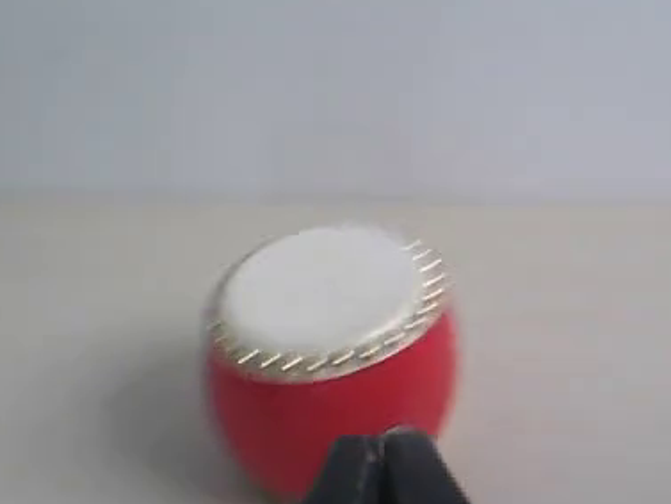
Q: What distance separates the red drum at pixel (331,349) from the camera?
(A) 20.8cm
(B) 40.9cm
(C) 5.4cm
(D) 10.5cm
A: B
Q: Could you estimate how far point (200,332) is from the camera?
(A) 13.2cm
(B) 28.4cm
(C) 60.9cm
(D) 6.2cm
A: C
Q: What depth would a depth sensor at the camera report for point (638,150)?
(A) 100.0cm
(B) 25.3cm
(C) 40.0cm
(D) 63.3cm
A: D
Q: depth from camera for point (331,422)
(A) 20.3cm
(B) 84.2cm
(C) 10.0cm
(D) 41.4cm
A: D
Q: Estimate, in the real 3D scene, the distance from point (230,476) to the red drum at pixel (331,349).
(A) 13.0cm
(B) 19.0cm
A: A
Q: Point (191,43) — depth?
(A) 66.5cm
(B) 8.2cm
(C) 33.0cm
(D) 16.4cm
A: A
Q: Between point (308,100) and point (230,476), which is nearer the lens?
(A) point (230,476)
(B) point (308,100)
A: A
Q: Estimate how far from the lens point (590,48) is.
(A) 19.4cm
(B) 59.4cm
(C) 11.1cm
(D) 33.9cm
A: B
